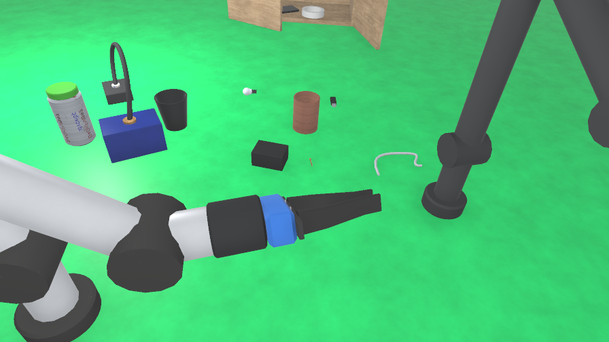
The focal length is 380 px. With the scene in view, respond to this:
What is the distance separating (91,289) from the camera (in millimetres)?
576

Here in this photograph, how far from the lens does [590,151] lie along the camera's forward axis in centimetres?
98.8

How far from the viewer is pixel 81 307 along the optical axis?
55.2 cm

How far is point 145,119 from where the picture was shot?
870 mm

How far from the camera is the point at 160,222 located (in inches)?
17.32

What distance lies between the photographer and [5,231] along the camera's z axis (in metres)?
0.446

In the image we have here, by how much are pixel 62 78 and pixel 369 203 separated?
1.097m

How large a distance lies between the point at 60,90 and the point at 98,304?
0.497 meters

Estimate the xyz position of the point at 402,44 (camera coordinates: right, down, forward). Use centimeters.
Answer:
(38.4, -49.9, 150.8)

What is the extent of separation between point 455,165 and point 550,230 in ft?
0.874

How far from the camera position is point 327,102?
1.120 m

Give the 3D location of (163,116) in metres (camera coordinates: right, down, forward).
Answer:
(-0.346, -0.134, 0.940)

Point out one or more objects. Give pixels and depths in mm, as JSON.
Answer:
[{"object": "cup", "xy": [172, 110], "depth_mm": 924}, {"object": "box", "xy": [270, 155], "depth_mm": 847}, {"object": "jar", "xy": [71, 113], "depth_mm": 844}]

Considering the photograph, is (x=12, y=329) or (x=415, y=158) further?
(x=415, y=158)

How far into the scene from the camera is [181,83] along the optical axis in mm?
1167

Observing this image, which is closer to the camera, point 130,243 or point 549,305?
point 130,243

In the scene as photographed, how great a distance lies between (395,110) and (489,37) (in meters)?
0.524

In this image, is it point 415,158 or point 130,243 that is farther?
point 415,158
